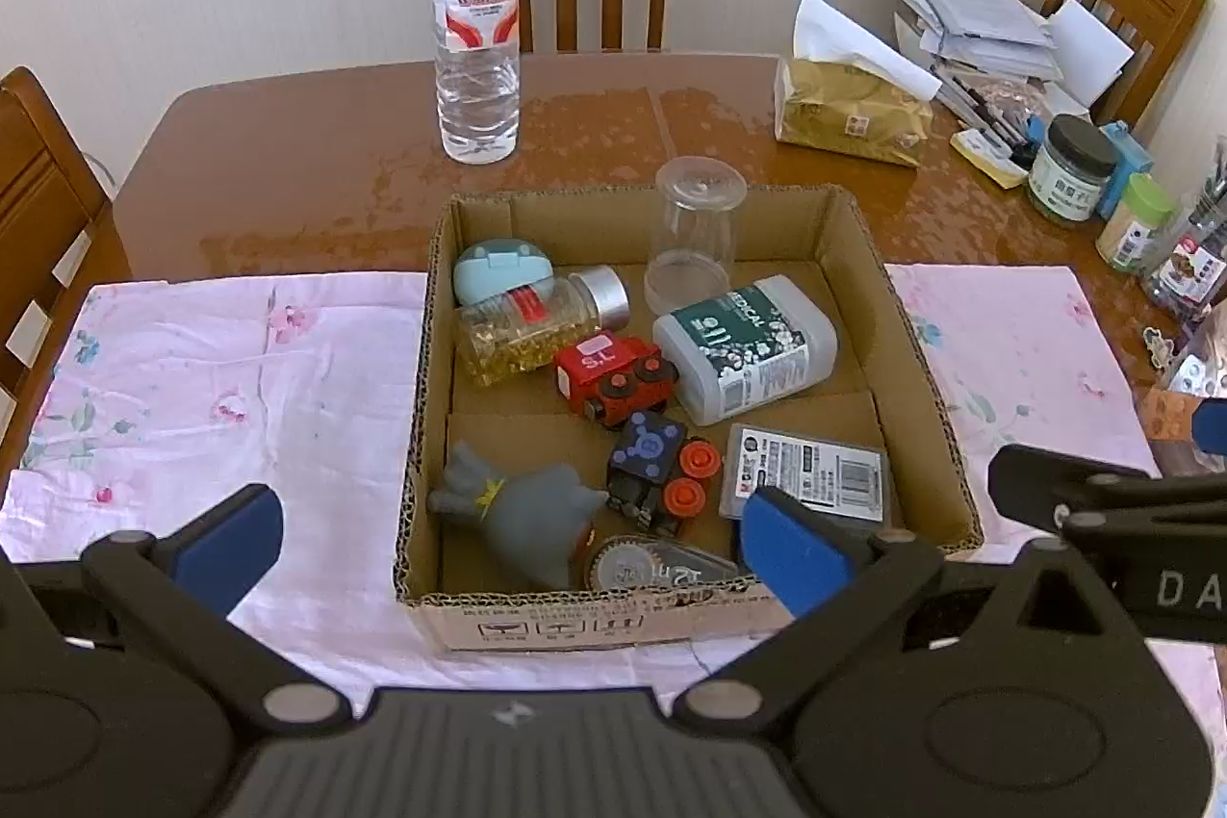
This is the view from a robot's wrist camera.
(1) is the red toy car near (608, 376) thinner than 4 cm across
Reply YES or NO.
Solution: NO.
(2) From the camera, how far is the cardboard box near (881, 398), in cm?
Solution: 36.3 cm from the camera.
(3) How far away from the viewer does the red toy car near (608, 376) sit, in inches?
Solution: Its depth is about 14.3 in.
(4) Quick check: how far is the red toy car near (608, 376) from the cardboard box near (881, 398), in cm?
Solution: Around 15.9 cm, point to point.
